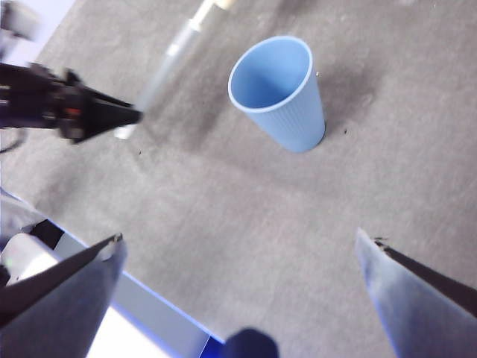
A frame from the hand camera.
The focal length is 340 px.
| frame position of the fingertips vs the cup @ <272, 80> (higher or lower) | lower |
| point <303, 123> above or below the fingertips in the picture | above |
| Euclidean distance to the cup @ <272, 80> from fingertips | 26cm |
